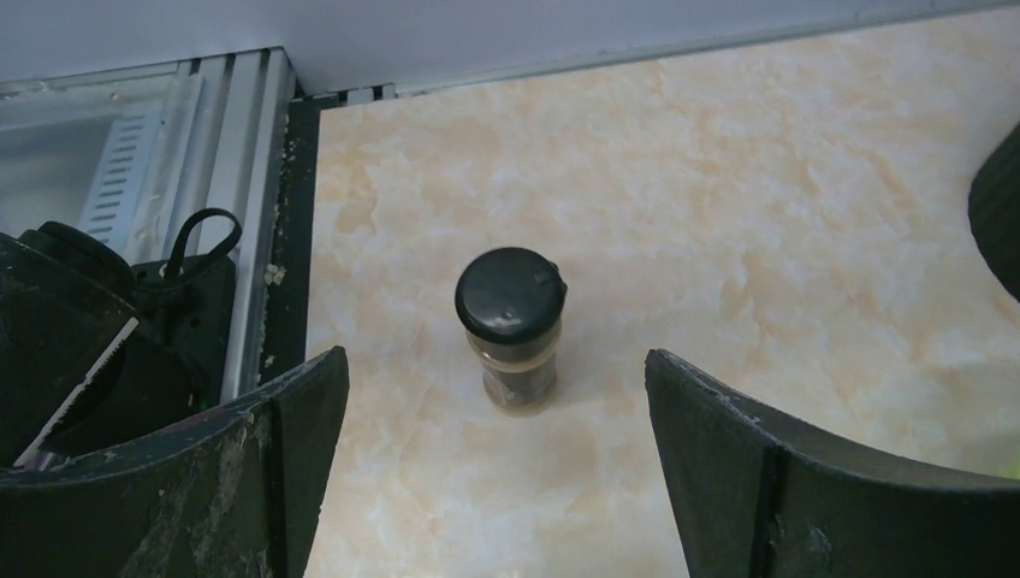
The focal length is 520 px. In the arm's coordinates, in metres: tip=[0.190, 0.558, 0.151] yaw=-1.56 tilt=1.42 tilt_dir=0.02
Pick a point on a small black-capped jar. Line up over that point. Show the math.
Small black-capped jar: pixel (510, 325)
Where the gripper would land: (515, 470)
Gap right in the image ≈ 0.003 m
Gap up in the image ≈ 0.026 m
Image right, in the arm's axes = (cos(yaw), sin(yaw)) = (cos(-1.56), sin(-1.56)) = (0.011, -1.000)
Image up, in the arm's axes = (-sin(yaw), cos(yaw)) = (1.000, 0.011)
Move = gap right * image right + gap up * image up = 0.003 * (0.011, -1.000) + 0.026 * (1.000, 0.011) = (0.026, -0.003) m
Goal = tip + move = (0.190, 0.558) + (0.026, -0.003) = (0.216, 0.555) m
Distance to move = sqrt(0.026^2 + (-0.003)^2) = 0.026 m
Lined up before the move (within 0.02 m)? 0.026 >= 0.02, so no
